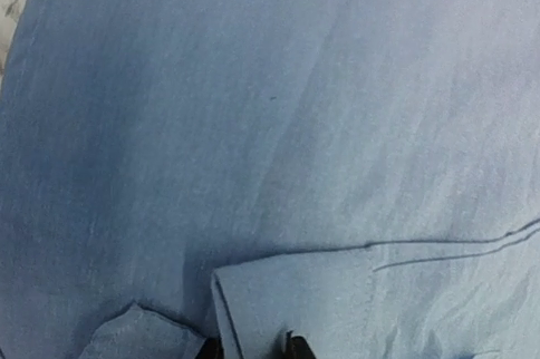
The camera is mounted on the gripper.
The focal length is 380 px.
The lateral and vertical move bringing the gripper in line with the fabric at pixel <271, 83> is 0.004 m right and 0.062 m up.
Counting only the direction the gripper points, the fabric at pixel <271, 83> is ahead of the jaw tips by 0.044 m.
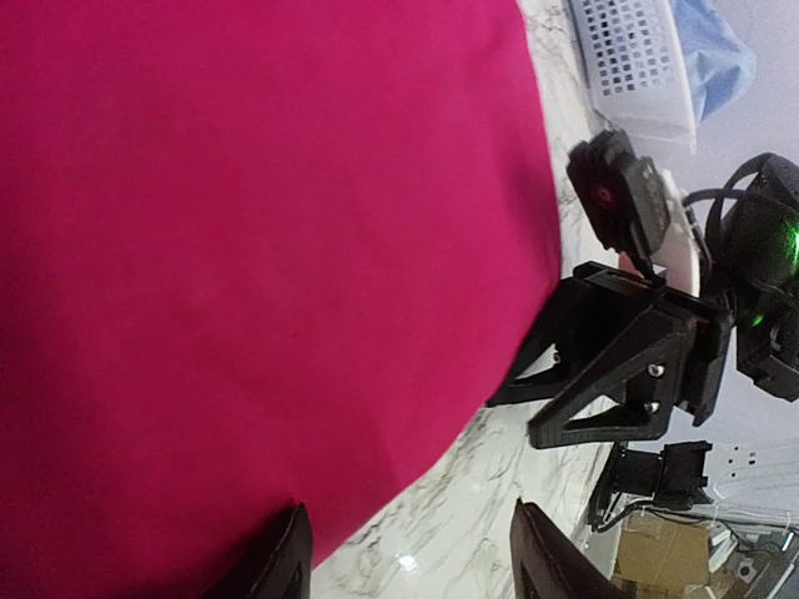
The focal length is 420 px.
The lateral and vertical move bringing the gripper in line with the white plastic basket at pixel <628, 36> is 0.213 m right and 0.197 m up.
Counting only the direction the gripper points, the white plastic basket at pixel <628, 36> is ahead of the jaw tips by 0.332 m.
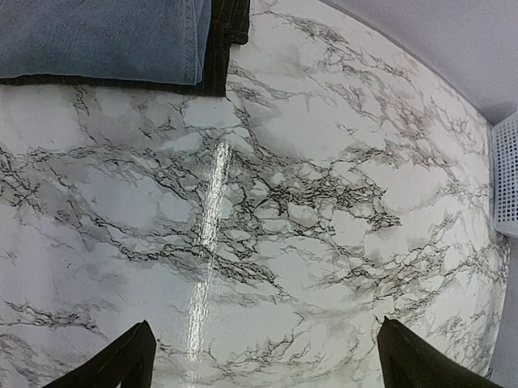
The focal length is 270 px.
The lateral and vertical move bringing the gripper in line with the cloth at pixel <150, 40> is 0.099 m left and 0.130 m up.
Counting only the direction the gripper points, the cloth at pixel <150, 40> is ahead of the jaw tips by 0.170 m.
